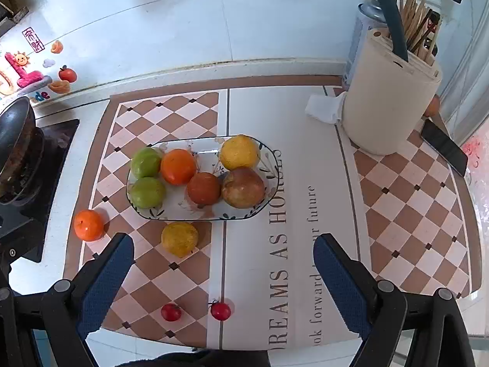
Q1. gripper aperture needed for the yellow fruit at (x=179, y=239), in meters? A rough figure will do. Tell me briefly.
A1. The real-world width of the yellow fruit at (x=179, y=239) is close to 0.06 m.

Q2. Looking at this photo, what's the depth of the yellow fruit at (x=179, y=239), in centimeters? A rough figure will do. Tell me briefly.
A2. The camera sees the yellow fruit at (x=179, y=239) at a depth of 34 cm.

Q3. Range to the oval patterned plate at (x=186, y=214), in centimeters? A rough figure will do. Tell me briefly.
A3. From the lens, the oval patterned plate at (x=186, y=214) is about 40 cm away.

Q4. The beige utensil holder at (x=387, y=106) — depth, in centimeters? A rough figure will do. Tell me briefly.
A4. The beige utensil holder at (x=387, y=106) appears at a camera distance of 31 cm.

